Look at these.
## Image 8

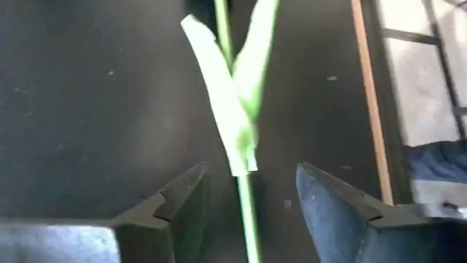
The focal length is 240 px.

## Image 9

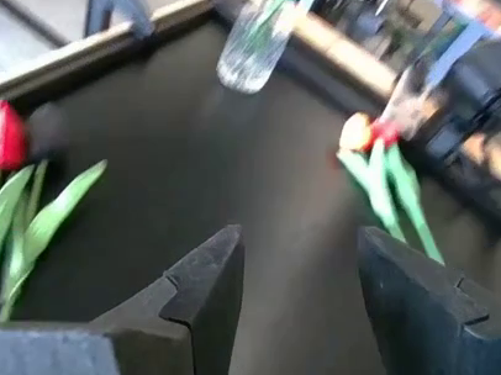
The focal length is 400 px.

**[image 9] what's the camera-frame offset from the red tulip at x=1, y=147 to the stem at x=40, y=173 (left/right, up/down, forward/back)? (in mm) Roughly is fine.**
17 millimeters right, 19 millimeters down, 19 millimeters forward.

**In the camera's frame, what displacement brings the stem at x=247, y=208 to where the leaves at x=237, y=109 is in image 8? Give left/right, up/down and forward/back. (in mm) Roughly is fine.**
5 millimeters left, 51 millimeters up, 5 millimeters forward.

